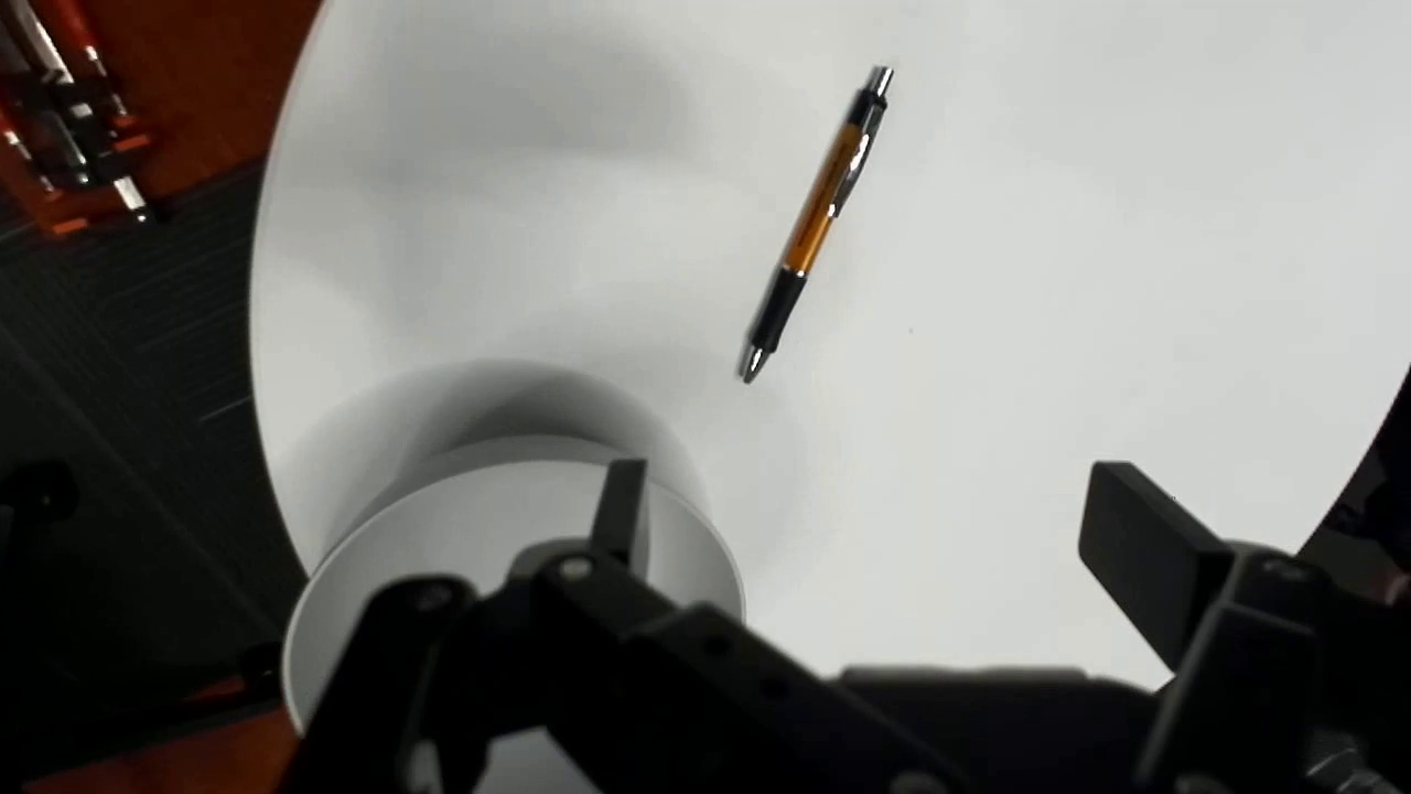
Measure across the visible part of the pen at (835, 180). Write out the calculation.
True size ≈ 13.8 cm
Edge pixels: (742, 376), (889, 67)
Size in the image = √((889 - 742)² + (376 - 67)²) = 342 px
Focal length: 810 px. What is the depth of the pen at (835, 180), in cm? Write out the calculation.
Depth = focal length · true size / size in the image = 810 · 13.8 / 342 = 32.7 cm
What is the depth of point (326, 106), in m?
0.272
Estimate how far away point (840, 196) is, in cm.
32.8
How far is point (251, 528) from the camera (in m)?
1.071
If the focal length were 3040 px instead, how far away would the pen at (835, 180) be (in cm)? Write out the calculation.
Depth = focal length · true size / size in the image = 3040 · 13.8 / 342 = 122.7 cm
